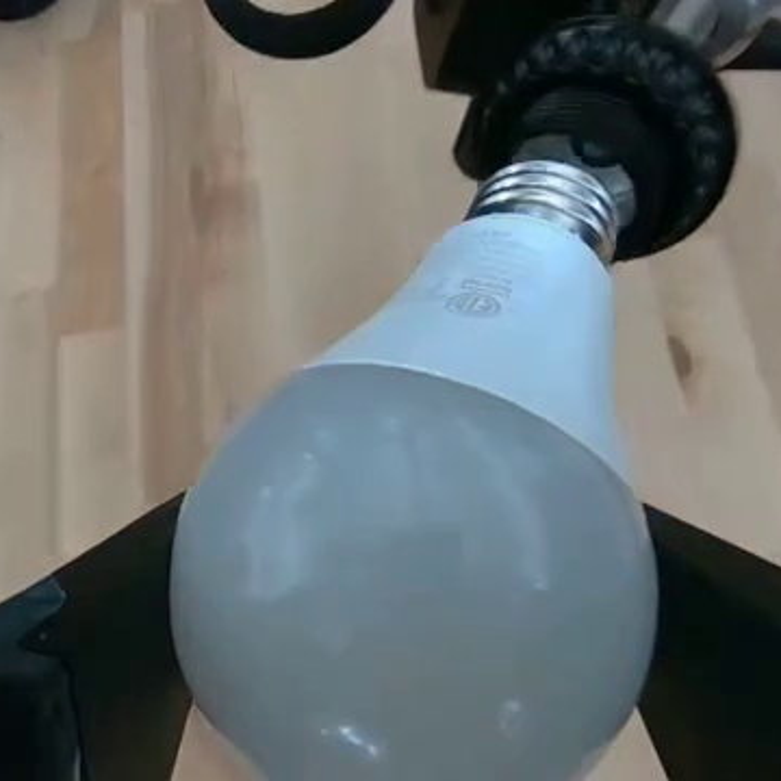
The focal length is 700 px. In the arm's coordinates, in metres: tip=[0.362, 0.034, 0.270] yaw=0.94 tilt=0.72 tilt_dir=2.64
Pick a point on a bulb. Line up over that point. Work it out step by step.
Bulb: at (413, 575)
Spot straight below the gripper: (409, 512)
Error right in the picture: about 0.001 m
Error up in the picture: about -0.013 m
Picture right, in the arm's axes = (cos(yaw), sin(yaw)) = (cos(0.94), sin(0.94)) = (0.590, 0.808)
Picture up, in the arm's axes = (-sin(yaw), cos(yaw)) = (-0.808, 0.590)
Move = error right * picture right + error up * picture up = 0.001 * (0.590, 0.808) + (-0.013) * (-0.808, 0.590) = (0.011, -0.007) m
New position = tip + move = (0.362, 0.034) + (0.011, -0.007) = (0.373, 0.027) m
Length of the move = sqrt(0.011^2 + (-0.007)^2) = 0.013 m
Lined up before the move (within 0.02 m)? 0.013 < 0.02, so yes
